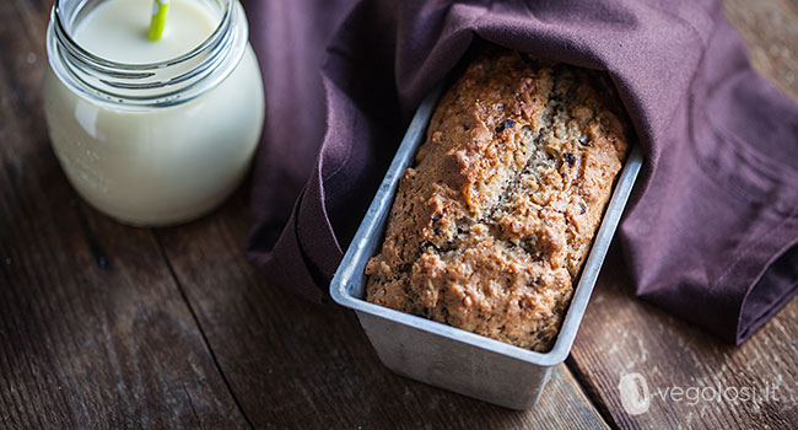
Side to side, the width of the metal loaf pan @ [446, 340] is about 11.0 cm.
From the viewpoint of this photo, the metal loaf pan @ [446, 340] is 53.8 cm away.
